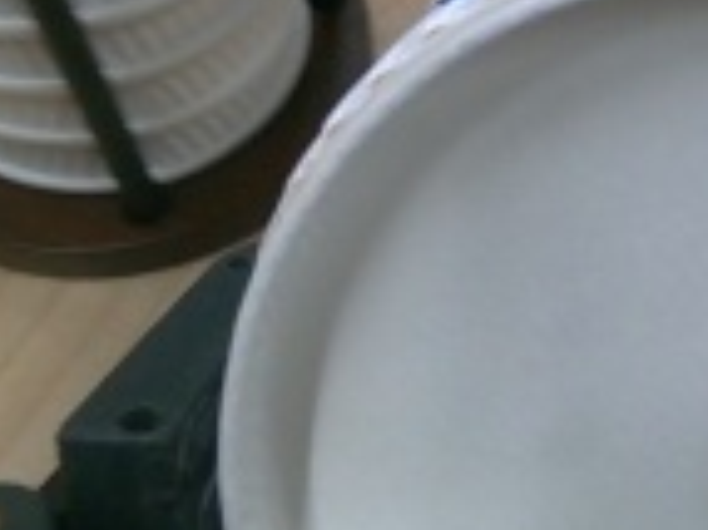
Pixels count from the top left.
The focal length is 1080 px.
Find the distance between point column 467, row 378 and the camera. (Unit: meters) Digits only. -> 0.073
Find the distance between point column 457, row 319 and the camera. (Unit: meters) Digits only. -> 0.072
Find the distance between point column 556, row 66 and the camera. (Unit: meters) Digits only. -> 0.064
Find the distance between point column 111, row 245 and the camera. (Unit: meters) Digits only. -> 0.217
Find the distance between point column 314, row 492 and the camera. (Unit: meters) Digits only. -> 0.077
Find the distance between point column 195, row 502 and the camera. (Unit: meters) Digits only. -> 0.077
